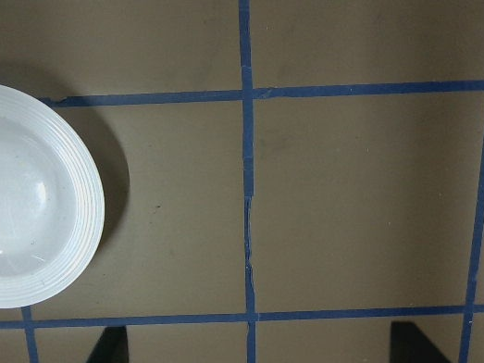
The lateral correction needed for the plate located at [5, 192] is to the left.
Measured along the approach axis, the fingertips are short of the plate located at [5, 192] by 27.3 cm.
